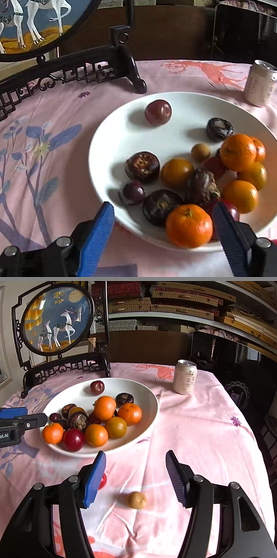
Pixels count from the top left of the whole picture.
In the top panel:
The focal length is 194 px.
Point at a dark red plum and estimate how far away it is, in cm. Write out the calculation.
Pixel: (158, 111)
Edges: (145, 117), (171, 108)
Span in pixels = sqrt((171 - 145)**2 + (117 - 108)**2) = 28 px
True span ~ 4.1 cm
Depth = focal length * true span / span in pixels = 194 * 4.1 / 28 = 28.4 cm
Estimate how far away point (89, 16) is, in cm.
28.5
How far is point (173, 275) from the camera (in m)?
0.159
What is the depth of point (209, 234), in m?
0.144
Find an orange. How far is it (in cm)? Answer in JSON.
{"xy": [238, 152], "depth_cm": 18.8}
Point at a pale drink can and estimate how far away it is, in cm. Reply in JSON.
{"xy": [261, 86], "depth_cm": 34.0}
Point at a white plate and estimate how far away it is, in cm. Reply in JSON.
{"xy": [188, 116], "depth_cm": 31.1}
